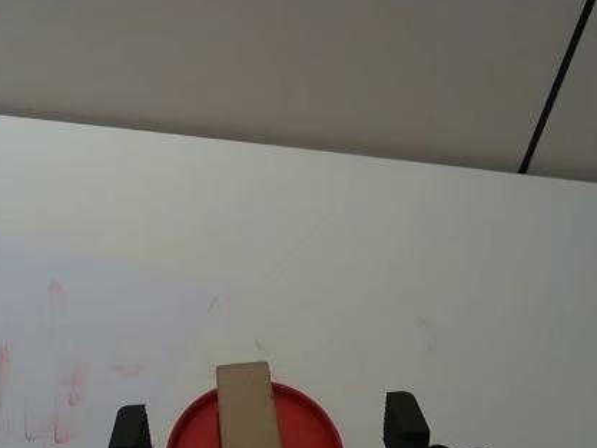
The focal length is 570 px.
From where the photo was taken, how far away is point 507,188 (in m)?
0.339

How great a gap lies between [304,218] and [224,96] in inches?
4.20

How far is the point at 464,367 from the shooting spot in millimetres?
250

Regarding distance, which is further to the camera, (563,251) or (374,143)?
(374,143)

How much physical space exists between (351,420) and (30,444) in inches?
5.09

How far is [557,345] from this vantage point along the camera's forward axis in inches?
10.35

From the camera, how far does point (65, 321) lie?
9.77 inches

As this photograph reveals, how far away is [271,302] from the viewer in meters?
0.265

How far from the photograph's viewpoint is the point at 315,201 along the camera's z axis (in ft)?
1.051

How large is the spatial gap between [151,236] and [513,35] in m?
0.221

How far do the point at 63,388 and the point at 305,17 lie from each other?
23.5 centimetres

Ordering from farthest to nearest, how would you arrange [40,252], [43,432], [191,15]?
[191,15] → [40,252] → [43,432]

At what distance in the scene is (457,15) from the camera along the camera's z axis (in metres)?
0.318

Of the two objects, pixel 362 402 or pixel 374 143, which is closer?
pixel 362 402

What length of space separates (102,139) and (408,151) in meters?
0.194

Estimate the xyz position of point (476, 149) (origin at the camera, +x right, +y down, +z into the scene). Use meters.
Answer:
(0.109, -0.045, 0.363)

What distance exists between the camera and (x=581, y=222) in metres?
0.322

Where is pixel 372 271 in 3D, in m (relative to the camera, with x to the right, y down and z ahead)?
(0.037, 0.024, 0.284)

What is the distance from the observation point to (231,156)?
0.346 metres

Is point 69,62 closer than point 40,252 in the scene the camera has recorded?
No

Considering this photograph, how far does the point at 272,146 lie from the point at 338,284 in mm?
117

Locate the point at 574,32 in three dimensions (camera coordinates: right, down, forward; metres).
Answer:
(0.144, -0.100, 0.316)

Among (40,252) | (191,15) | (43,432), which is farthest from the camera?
(191,15)
